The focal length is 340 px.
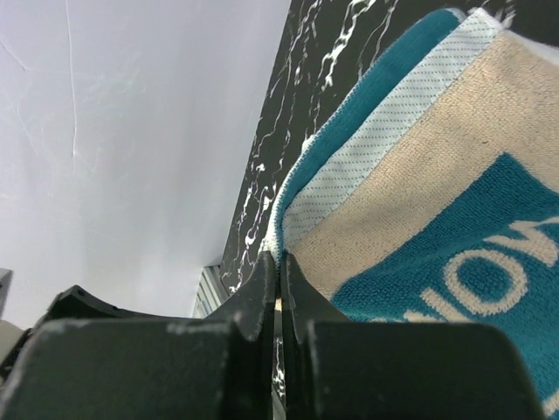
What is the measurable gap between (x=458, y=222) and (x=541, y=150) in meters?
0.050

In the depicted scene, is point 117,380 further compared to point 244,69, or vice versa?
point 244,69

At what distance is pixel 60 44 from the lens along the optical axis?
35.1 cm

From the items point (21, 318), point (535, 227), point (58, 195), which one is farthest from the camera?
point (21, 318)

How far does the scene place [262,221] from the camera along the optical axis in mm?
462

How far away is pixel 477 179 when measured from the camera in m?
0.169

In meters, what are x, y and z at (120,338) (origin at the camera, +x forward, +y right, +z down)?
(0.033, -0.016, 0.012)

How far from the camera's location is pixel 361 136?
0.171 m

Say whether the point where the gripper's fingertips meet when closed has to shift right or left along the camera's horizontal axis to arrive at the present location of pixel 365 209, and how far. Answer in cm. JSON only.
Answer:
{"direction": "right", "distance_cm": 4.3}

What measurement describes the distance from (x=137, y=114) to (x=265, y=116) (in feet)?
0.530

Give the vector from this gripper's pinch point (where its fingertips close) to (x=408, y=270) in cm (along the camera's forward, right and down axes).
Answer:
(2.2, 6.5, 0.9)

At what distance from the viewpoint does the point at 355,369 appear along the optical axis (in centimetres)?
3.1

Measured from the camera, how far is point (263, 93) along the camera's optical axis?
44.9 centimetres

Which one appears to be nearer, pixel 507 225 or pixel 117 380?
pixel 117 380

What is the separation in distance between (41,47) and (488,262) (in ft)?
1.430

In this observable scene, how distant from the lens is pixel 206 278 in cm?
64.5

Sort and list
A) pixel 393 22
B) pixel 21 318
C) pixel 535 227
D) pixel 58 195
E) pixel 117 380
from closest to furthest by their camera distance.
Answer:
pixel 117 380 → pixel 535 227 → pixel 393 22 → pixel 58 195 → pixel 21 318

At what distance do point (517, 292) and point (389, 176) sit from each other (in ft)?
0.256

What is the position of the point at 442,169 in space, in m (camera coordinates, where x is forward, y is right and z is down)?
(0.171, 0.080, -0.022)

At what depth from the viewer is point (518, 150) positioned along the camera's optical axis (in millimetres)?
164

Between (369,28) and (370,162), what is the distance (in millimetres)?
184

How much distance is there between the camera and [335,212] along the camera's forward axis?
0.554 ft

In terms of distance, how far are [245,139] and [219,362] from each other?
1.561 feet

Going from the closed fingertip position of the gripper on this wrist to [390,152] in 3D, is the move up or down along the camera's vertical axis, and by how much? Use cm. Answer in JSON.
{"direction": "up", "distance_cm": 5.0}

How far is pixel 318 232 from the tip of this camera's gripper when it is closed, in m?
0.029

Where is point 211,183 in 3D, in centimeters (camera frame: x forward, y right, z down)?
(54.2, -11.3, -4.8)
